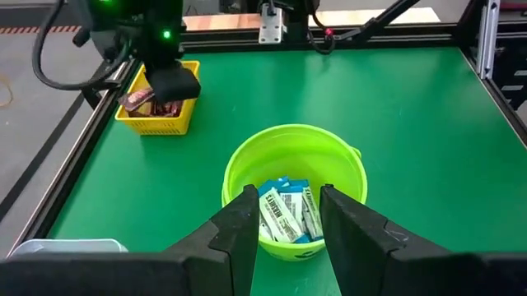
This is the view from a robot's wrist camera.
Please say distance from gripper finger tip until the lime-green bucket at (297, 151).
Estimated at 24.5 centimeters.

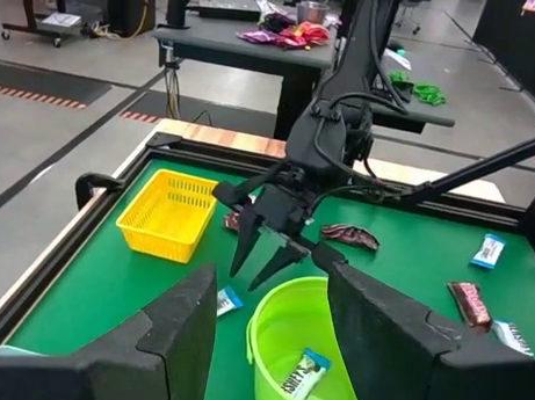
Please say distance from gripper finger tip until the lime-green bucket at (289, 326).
Estimated at 32.6 centimeters.

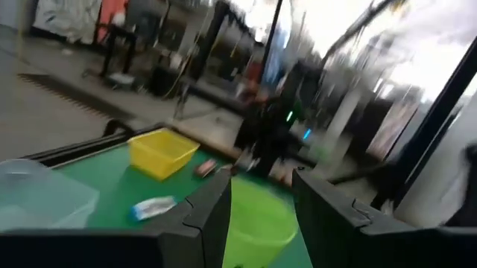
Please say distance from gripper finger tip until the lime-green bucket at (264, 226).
Estimated at 32.2 centimeters.

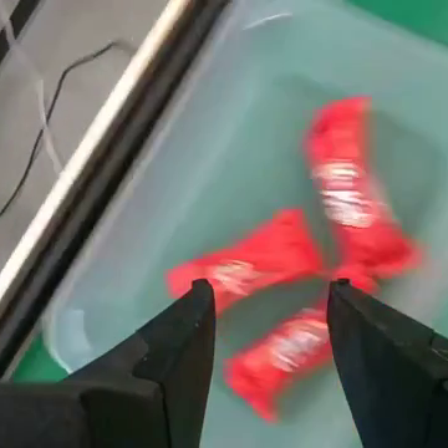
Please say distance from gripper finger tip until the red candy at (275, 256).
Estimated at 8.7 centimeters.

